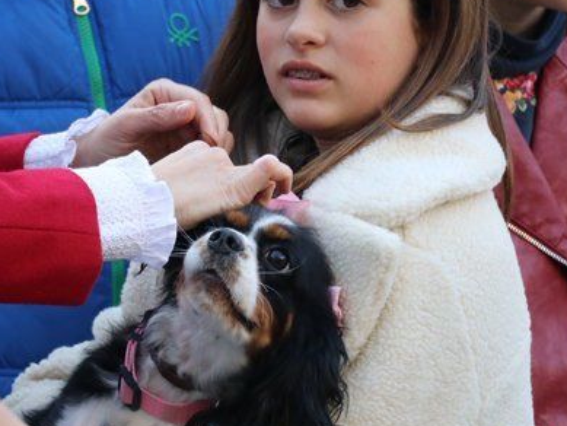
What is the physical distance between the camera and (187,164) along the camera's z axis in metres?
2.57

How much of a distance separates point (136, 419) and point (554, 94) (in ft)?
3.70

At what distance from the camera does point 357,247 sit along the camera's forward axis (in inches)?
100

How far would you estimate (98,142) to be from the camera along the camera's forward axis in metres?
2.84

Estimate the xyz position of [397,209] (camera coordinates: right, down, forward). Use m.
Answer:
(0.17, -0.01, 2.61)

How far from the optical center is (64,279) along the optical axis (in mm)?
2378

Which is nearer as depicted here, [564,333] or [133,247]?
[133,247]

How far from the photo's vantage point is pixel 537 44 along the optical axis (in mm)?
3267

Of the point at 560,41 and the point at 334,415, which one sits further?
the point at 560,41

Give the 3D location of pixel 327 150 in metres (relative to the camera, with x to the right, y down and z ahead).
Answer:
(0.07, -0.10, 2.81)

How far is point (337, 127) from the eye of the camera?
9.32 feet

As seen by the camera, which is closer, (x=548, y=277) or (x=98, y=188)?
(x=98, y=188)

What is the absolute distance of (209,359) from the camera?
102 inches

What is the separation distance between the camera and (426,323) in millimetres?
2563

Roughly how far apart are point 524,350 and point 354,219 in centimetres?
36

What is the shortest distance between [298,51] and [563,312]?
72cm

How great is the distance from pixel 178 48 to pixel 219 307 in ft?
2.90

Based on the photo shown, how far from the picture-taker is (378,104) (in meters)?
2.82

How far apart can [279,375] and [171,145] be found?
1.66 feet

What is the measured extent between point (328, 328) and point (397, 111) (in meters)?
0.43

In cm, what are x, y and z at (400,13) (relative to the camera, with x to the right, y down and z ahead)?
(19, -33, 283)
